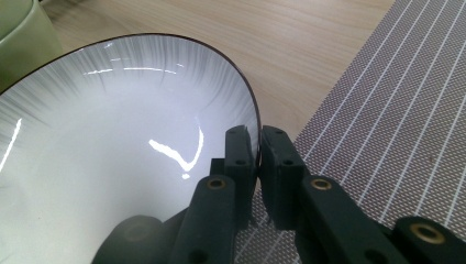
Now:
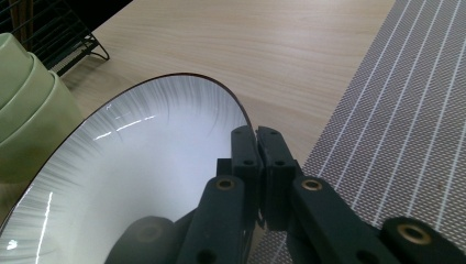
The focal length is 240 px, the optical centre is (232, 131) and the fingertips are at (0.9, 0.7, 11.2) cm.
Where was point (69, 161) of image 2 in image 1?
[38, 95]
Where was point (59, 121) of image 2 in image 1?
[36, 48]
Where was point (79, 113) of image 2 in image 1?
[60, 46]
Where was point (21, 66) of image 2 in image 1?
out of view
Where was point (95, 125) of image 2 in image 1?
[76, 63]
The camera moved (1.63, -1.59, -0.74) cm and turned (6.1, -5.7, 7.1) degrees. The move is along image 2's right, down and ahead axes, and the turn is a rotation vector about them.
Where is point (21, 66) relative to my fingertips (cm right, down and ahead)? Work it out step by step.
Match in image 1: out of view, so can't triangulate
Depth by eye ≈ 19.7 cm
Right of the camera ≈ -17.5 cm
Down from the camera ≈ -5.4 cm
From the fingertips = (right, down, depth) − fingertips = (-17.5, -5.4, 19.7) − (0.9, 0.7, 11.2) = (-18.4, -6.1, 8.5) cm
Between the fingers? no
